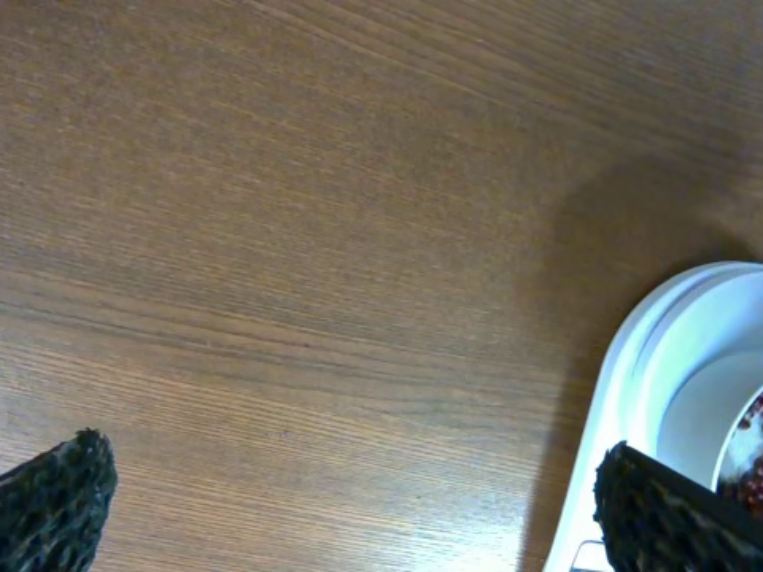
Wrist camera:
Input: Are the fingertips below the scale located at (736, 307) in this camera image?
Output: yes
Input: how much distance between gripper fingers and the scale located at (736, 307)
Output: 0.245 metres
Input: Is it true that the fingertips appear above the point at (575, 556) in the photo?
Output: yes
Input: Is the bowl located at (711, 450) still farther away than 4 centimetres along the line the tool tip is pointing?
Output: yes
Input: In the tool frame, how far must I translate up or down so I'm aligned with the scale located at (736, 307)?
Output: down 0.049 metres
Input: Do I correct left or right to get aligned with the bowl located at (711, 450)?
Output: right
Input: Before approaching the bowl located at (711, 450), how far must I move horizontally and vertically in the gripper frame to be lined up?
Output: right 0.153 metres, down 0.092 metres
